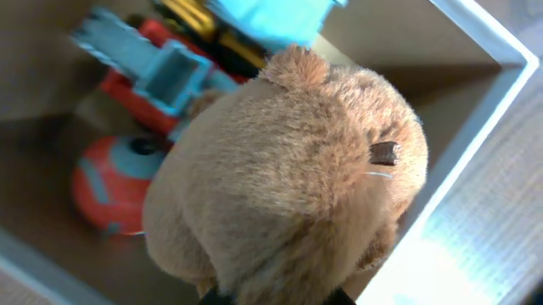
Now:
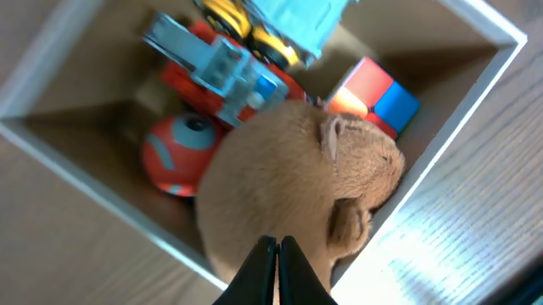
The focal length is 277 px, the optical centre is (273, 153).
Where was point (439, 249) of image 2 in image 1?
[444, 279]
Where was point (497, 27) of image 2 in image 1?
[505, 43]
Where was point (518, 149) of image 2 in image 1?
[518, 166]
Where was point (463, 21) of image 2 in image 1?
[465, 37]
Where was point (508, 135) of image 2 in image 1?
[506, 152]
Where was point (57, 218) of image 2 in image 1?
out of view
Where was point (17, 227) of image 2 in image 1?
out of view
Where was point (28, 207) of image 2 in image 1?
out of view
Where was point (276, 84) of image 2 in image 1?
hidden
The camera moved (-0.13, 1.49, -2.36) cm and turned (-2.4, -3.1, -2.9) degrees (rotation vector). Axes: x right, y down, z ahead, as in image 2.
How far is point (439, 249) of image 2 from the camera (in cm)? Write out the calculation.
Same point in image 1: (444, 279)
Lens distortion: small
Without the rotation = (444, 279) rotated by (2.4, 3.1, 2.9) degrees = (455, 278)
Disparity in y = 278 - 249 = 29 px
Pixels from centre = 278 - 153 = 125 px
Depth = (focal length * move down - pixels from centre * move ahead) / disparity = (277 * 1.49 - 125 * (-2.36)) / 29 = (412.73 - (-295)) / 29 = 707.73 / 29 = 24.4 cm
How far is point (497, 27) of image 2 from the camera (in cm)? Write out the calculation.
Same point in image 1: (505, 43)
Lens distortion: small
Without the rotation = (505, 43) rotated by (2.4, 3.1, 2.9) degrees = (542, 37)
Disparity in x = 542 - 497 = 45 px
Pixels from centre = 542 - 273 = 269 px
Depth = (focal length * move right - pixels from centre * move ahead) / disparity = (277 * (-0.13) - 269 * (-2.36)) / 45 = (-36.01 - (-634.84)) / 45 = 598.83 / 45 = 13.3 cm
